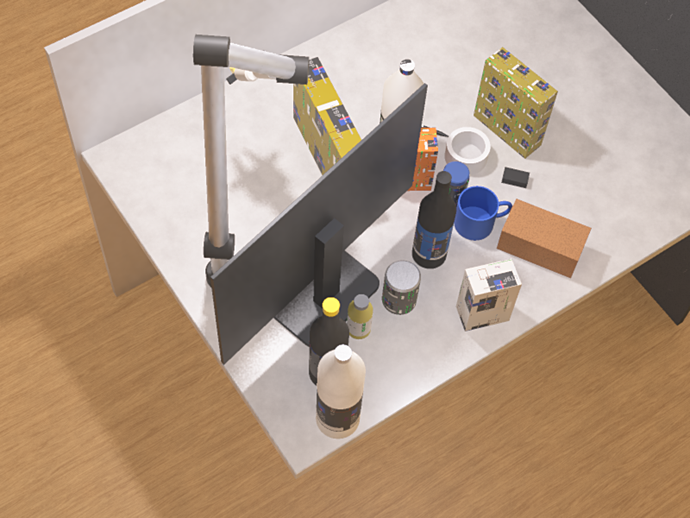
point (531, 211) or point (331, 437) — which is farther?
point (531, 211)

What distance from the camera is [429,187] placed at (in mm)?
2683

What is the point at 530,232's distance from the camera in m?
2.56

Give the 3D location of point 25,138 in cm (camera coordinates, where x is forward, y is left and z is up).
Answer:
(355.2, 93.7, 35.3)

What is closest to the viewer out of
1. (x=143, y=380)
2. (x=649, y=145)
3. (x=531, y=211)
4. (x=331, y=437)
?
(x=331, y=437)

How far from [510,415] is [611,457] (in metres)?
0.28

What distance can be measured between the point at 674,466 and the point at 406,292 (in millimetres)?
1100

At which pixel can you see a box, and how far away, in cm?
[323, 118], 253.8 cm

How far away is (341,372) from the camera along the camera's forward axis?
2.17 m

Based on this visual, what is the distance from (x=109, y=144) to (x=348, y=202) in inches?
26.71

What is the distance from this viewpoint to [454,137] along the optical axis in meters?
2.71

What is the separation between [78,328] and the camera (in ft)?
10.69

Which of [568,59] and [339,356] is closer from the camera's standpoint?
[339,356]

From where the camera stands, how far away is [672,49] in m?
2.75

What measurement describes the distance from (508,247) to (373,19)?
702 millimetres

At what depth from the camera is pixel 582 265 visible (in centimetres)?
261.5

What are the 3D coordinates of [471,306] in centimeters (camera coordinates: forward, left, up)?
(243.0, -25.4, -9.6)

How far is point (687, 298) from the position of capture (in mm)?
3210
